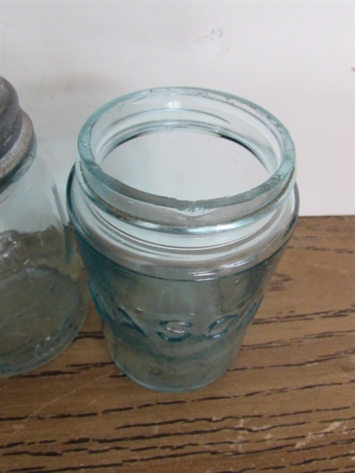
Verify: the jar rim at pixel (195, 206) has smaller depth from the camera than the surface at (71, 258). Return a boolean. True
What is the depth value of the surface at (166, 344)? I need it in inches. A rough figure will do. 11
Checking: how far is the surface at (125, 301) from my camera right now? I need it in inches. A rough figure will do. 10
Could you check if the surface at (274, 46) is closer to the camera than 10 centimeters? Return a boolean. False
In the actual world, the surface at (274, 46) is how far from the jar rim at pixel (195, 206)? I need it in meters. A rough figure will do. 0.11
